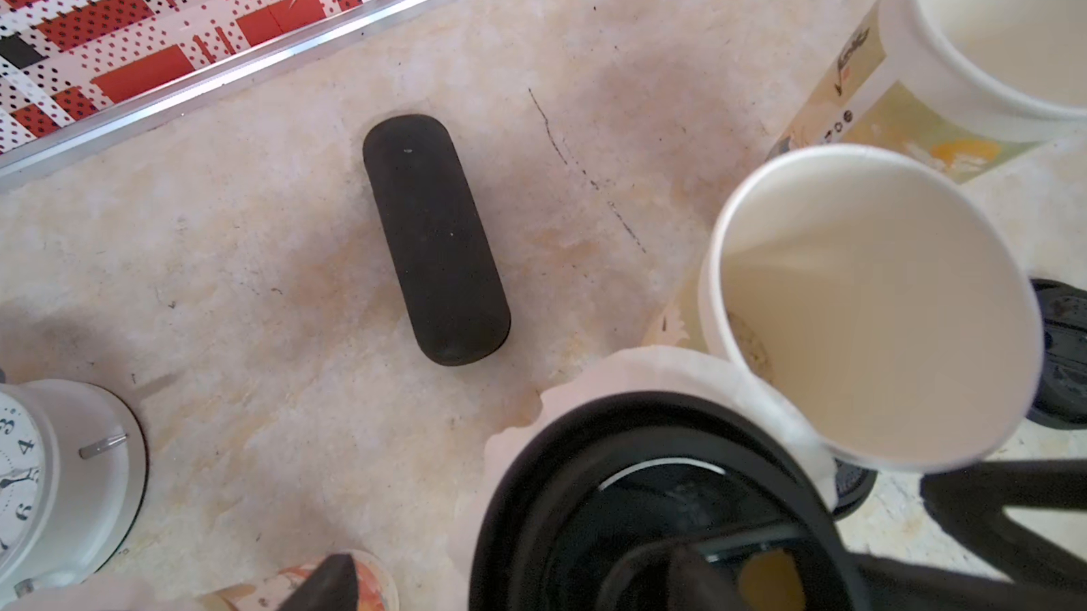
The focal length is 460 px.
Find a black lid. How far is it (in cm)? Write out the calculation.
Pixel: (649, 474)
Endpoints: (471, 576), (841, 544)
Apparent size = √((841 − 471)² + (576 − 544)²) = 371 px
True size ≈ 7.5 cm
Distance from the camera = focal length × true size ÷ apparent size = 460 × 7.5 ÷ 371 = 9.3 cm
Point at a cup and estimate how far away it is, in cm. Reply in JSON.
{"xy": [1022, 0], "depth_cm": 17.7}
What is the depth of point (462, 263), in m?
0.277
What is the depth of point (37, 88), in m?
0.342
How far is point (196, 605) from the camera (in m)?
0.117
